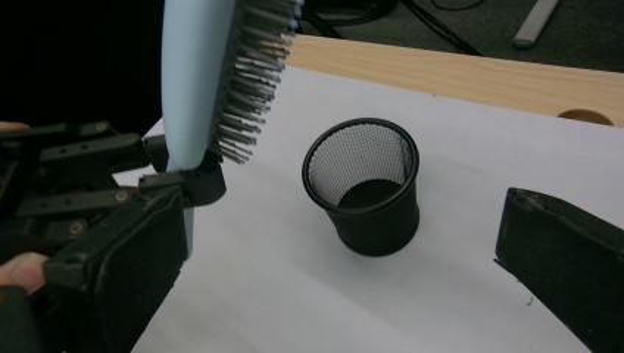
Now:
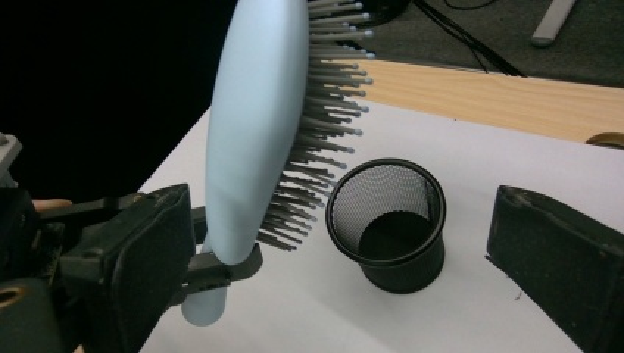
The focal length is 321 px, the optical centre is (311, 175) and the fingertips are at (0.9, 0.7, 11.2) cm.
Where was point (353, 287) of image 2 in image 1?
[326, 249]
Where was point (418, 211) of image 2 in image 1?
[395, 176]
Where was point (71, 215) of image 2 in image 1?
[28, 136]
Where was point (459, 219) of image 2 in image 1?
[434, 188]
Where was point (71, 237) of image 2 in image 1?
[27, 156]
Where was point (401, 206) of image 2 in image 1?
[378, 172]
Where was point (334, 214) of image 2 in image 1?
[311, 170]
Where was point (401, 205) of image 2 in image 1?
[378, 171]
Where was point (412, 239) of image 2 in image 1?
[385, 193]
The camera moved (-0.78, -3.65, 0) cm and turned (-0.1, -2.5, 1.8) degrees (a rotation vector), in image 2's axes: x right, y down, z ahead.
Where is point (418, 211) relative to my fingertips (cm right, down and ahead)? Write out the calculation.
In image 1: (395, 176)
Lens distortion: small
Without the rotation = (395, 176) rotated by (0.1, 2.5, -1.8) degrees = (410, 173)
Shift in y = 173 - 211 = -38 px
Pixels from centre = 173 - 175 = -2 px
Depth = (focal length · move down - pixels from centre · move ahead) / shift = (321 · (-3.65) - (-2) · 0) / (-38) = (-1171.65 - 0) / (-38) = -1171.65 / (-38) = 30.8 cm
Right of the camera = (x - centre x) · depth / focal length = (418 - 311) · 30.8 / 321 = 10.3 cm
Down from the camera = (y - centre y) · depth / focal length = (211 - 175) · 30.8 / 321 = 3.5 cm
From the fingertips = (right, down, depth) - fingertips = (10.3, 3.5, 30.8) - (0.9, 0.7, 11.2) = (9.4, 2.8, 19.6) cm
Between the fingers? no
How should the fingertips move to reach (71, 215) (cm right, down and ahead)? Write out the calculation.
In image 1: (28, 136)
Lens distortion: small
Without the rotation = (28, 136) rotated by (0.1, 2.5, -1.8) degrees = (51, 145)
Shift in y = 145 - 215 = -70 px
Pixels from centre = 145 - 175 = -30 px
Depth = (focal length · move down - pixels from centre · move ahead) / shift = (321 · (-3.65) - (-30) · 0) / (-70) = (-1171.65 - 0) / (-70) = -1171.65 / (-70) = 16.7 cm
Right of the camera = (x - centre x) · depth / focal length = (71 - 311) · 16.7 / 321 = -12.5 cm
Down from the camera = (y - centre y) · depth / focal length = (215 - 175) · 16.7 / 321 = 2.1 cm
From the fingertips = (right, down, depth) - fingertips = (-12.5, 2.1, 16.7) - (0.9, 0.7, 11.2) = (-13.4, 1.4, 5.5) cm
Between the fingers? no
